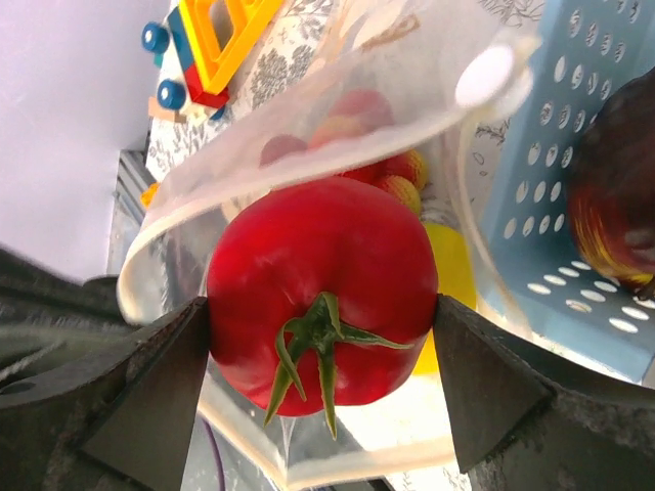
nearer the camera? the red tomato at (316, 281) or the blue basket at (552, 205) Looking at the red tomato at (316, 281) and the blue basket at (552, 205), what sits nearer the lens is the red tomato.
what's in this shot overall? A dark gripper is holding a red tomato over a translucent container with other items in it, next to a blue perforated basket and some colorful toy-like pieces on a patterned surface.
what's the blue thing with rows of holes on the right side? a perforated plastic basket
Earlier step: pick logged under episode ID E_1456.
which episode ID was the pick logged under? E_1456
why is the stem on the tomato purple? It isn't purple, the stem is green.
